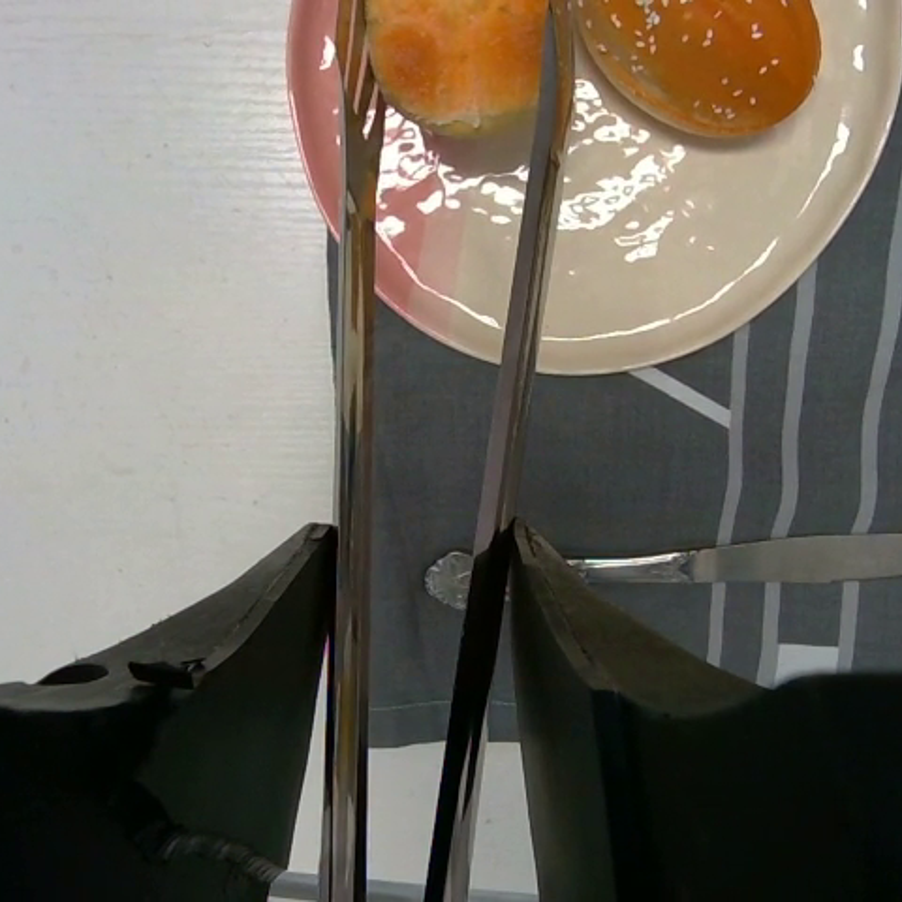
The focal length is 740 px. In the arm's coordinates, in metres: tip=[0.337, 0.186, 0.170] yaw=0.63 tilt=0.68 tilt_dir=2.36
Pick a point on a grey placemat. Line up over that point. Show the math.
Grey placemat: at (884, 404)
Going straight down, the gripper lands at: (483, 423)
Error right in the image: about 0.152 m
Error up in the image: about 0.012 m
Image right, in the arm's axes = (cos(yaw), sin(yaw)) = (cos(0.63), sin(0.63)) = (0.808, 0.589)
Image up, in the arm's axes = (-sin(yaw), cos(yaw)) = (-0.589, 0.808)
Move = error right * image right + error up * image up = 0.152 * (0.808, 0.589) + 0.012 * (-0.589, 0.808) = (0.116, 0.099) m
Target = tip + move = (0.337, 0.186) + (0.116, 0.099) = (0.453, 0.285) m
Distance to move = sqrt(0.116^2 + 0.099^2) = 0.153 m
Lined up before moving (within 0.02 m)? 0.153 >= 0.02, so no
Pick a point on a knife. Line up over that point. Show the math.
Knife: at (808, 559)
Going straight down, the gripper lands at: (483, 423)
Error right in the image: about 0.132 m
Error up in the image: about -0.052 m
Image right, in the arm's axes = (cos(yaw), sin(yaw)) = (cos(0.63), sin(0.63)) = (0.808, 0.589)
Image up, in the arm's axes = (-sin(yaw), cos(yaw)) = (-0.589, 0.808)
Move = error right * image right + error up * image up = 0.132 * (0.808, 0.589) + (-0.052) * (-0.589, 0.808) = (0.137, 0.036) m
Target = tip + move = (0.337, 0.186) + (0.137, 0.036) = (0.474, 0.222) m
Distance to move = sqrt(0.137^2 + 0.036^2) = 0.142 m
Lined up before moving (within 0.02 m)? 0.142 >= 0.02, so no
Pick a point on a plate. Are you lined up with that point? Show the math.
Plate: at (686, 233)
Going straight down, the gripper lands at: (483, 423)
Error right in the image: about 0.073 m
Error up in the image: about 0.073 m
Image right, in the arm's axes = (cos(yaw), sin(yaw)) = (cos(0.63), sin(0.63)) = (0.808, 0.589)
Image up, in the arm's axes = (-sin(yaw), cos(yaw)) = (-0.589, 0.808)
Move = error right * image right + error up * image up = 0.073 * (0.808, 0.589) + 0.073 * (-0.589, 0.808) = (0.016, 0.102) m
Target = tip + move = (0.337, 0.186) + (0.016, 0.102) = (0.353, 0.288) m
Distance to move = sqrt(0.016^2 + 0.102^2) = 0.103 m
Lined up (within 0.02 m)? 0.103 >= 0.02, so no
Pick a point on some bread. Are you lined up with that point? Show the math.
Bread: at (716, 66)
Going straight down, the gripper lands at: (483, 423)
Error right in the image: about 0.070 m
Error up in the image: about 0.117 m
Image right, in the arm's axes = (cos(yaw), sin(yaw)) = (cos(0.63), sin(0.63)) = (0.808, 0.589)
Image up, in the arm's axes = (-sin(yaw), cos(yaw)) = (-0.589, 0.808)
Move = error right * image right + error up * image up = 0.070 * (0.808, 0.589) + 0.117 * (-0.589, 0.808) = (-0.012, 0.136) m
Target = tip + move = (0.337, 0.186) + (-0.012, 0.136) = (0.325, 0.322) m
Distance to move = sqrt((-0.012)^2 + 0.136^2) = 0.137 m
Lined up (within 0.02 m)? 0.137 >= 0.02, so no
